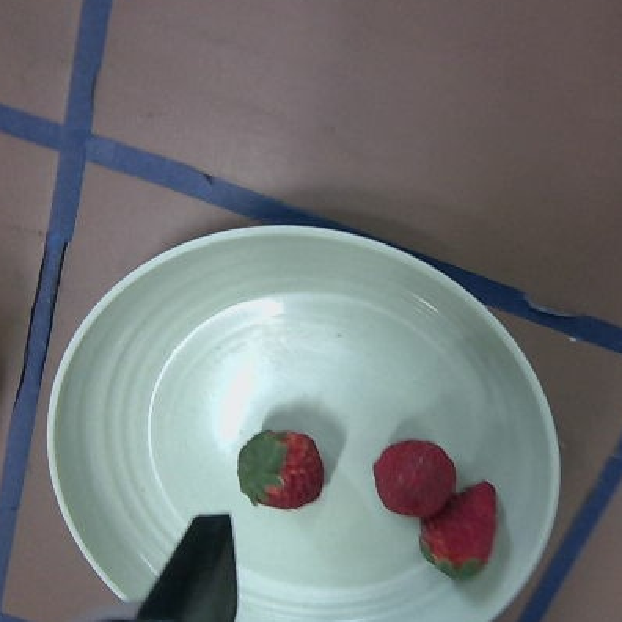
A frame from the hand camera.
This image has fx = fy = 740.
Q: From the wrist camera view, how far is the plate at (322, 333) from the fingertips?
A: about 13.2 centimetres
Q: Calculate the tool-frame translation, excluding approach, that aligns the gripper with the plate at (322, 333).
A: left 4.3 centimetres and up 2.0 centimetres
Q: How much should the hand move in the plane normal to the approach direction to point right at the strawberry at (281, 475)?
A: left 5.7 centimetres and down 2.9 centimetres
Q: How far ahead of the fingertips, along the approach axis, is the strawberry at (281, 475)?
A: about 10.6 centimetres
